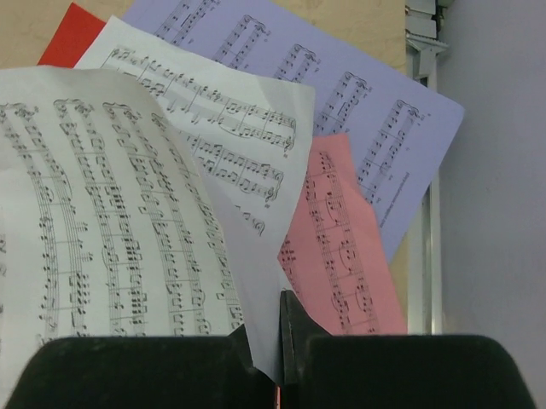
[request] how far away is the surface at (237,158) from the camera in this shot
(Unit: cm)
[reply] 29.5 centimeters.
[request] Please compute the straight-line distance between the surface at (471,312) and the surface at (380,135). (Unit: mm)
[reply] 173 millimeters.
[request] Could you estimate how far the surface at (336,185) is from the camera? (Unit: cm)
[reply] 30.3 centimeters.
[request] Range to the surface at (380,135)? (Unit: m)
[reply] 0.319 meters.
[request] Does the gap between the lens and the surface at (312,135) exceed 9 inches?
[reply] Yes.
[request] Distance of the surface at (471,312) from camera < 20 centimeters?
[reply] No.
